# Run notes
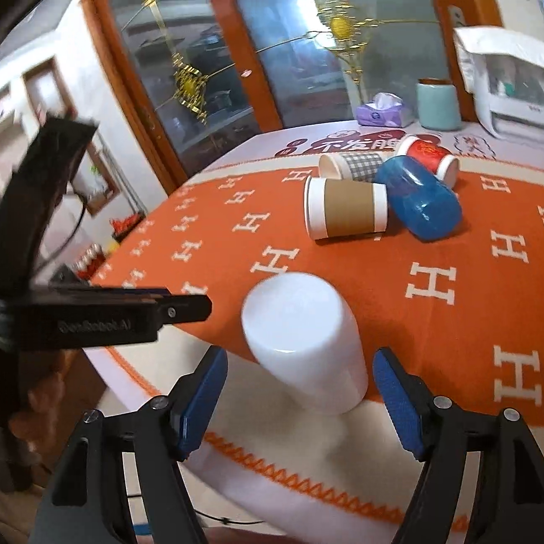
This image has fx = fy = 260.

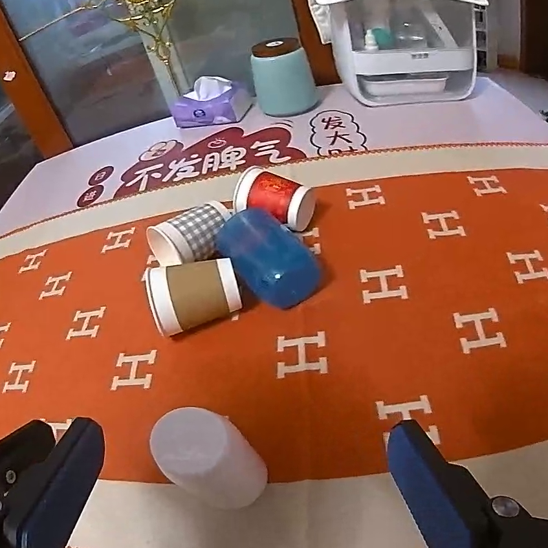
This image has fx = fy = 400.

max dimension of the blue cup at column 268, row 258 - 11.9 cm
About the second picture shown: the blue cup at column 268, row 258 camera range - 37.8 cm
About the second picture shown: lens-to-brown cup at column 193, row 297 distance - 37.8 cm
